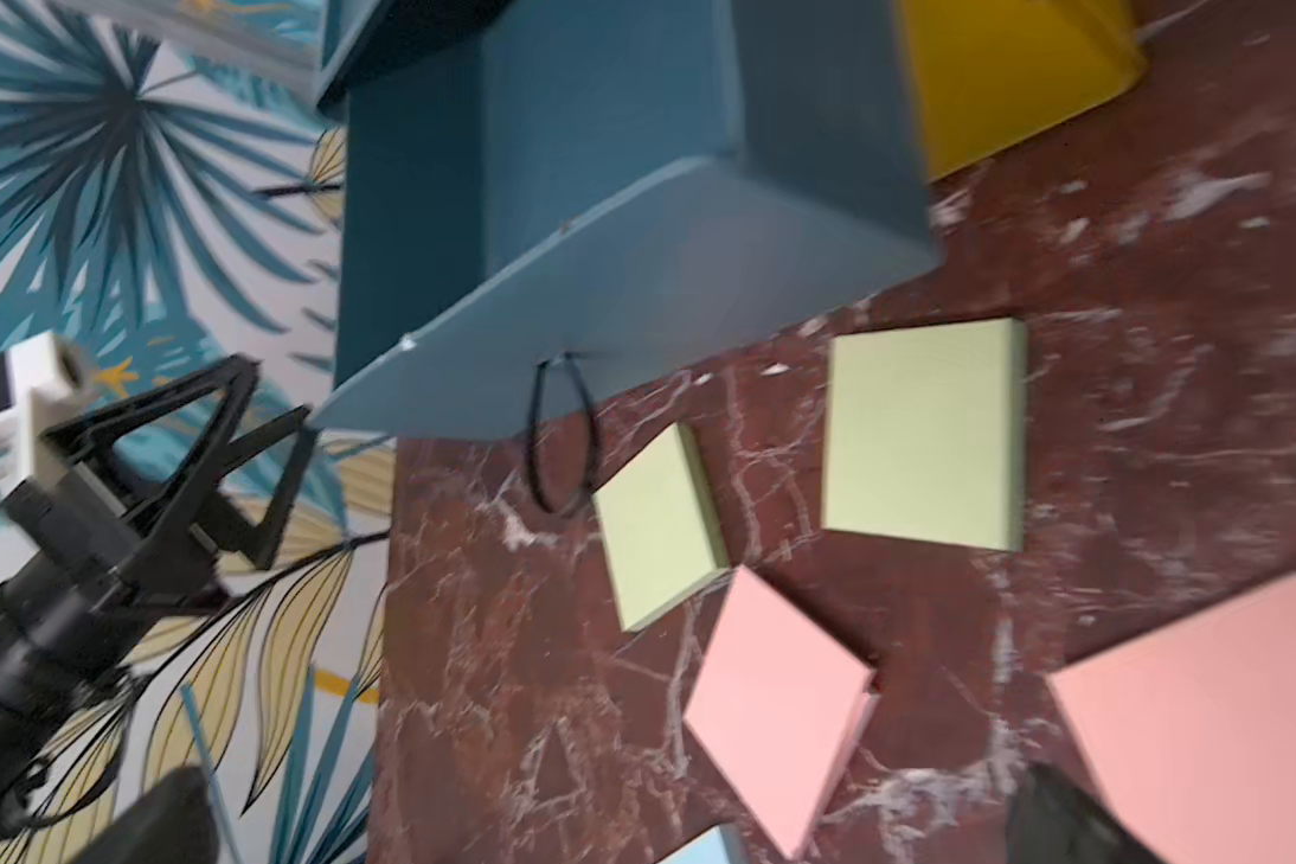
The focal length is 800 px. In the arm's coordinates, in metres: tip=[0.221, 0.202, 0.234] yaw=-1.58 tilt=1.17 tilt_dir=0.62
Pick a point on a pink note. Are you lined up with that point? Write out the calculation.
Pink note: pixel (1261, 753)
Where the gripper would land if it went straight down: (1267, 747)
Gap right in the image ≈ -0.002 m
Gap up in the image ≈ -0.001 m
Image right, in the arm's axes = (cos(yaw), sin(yaw)) = (cos(-1.58), sin(-1.58)) = (-0.009, -1.000)
Image up, in the arm's axes = (-sin(yaw), cos(yaw)) = (1.000, -0.009)
Move = gap right × image right + gap up × image up = -0.002 × (-0.009, -1.000) + (-0.001) × (1.000, -0.009) = (-0.001, 0.002) m
New position = tip + move = (0.221, 0.202) + (-0.001, 0.002) = (0.220, 0.204) m
Length of the move = √((-0.001)² + 0.002²) = 0.002 m
Lined up (within 0.02 m)? 0.002 < 0.02, so yes
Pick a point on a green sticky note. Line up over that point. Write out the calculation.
Green sticky note: pixel (922, 427)
Where the gripper would land if it went straight down: (1267, 747)
Gap right in the image ≈ -0.085 m
Gap up in the image ≈ 0.102 m
Image right, in the arm's axes = (cos(yaw), sin(yaw)) = (cos(-1.58), sin(-1.58)) = (-0.009, -1.000)
Image up, in the arm's axes = (-sin(yaw), cos(yaw)) = (1.000, -0.009)
Move = gap right × image right + gap up × image up = -0.085 × (-0.009, -1.000) + 0.102 × (1.000, -0.009) = (0.103, 0.084) m
New position = tip + move = (0.221, 0.202) + (0.103, 0.084) = (0.324, 0.286) m
Length of the move = √(0.103² + 0.084²) = 0.133 m
Lined up already (within 0.02 m)? 0.133 ≥ 0.02, so no
